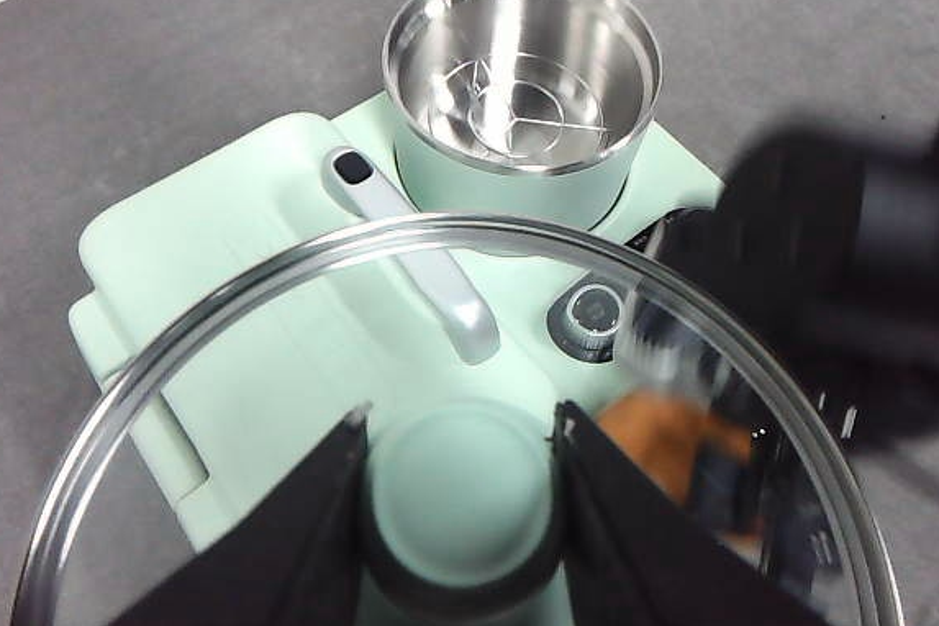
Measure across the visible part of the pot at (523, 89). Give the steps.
Real span ~ 15.0 cm
Edges: (384, 73), (654, 106)
Span in pixels = sqrt((654 - 384)**2 + (106 - 73)**2) = 272 px
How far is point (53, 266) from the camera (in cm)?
50.7
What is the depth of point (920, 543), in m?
0.427
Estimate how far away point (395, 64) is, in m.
0.414
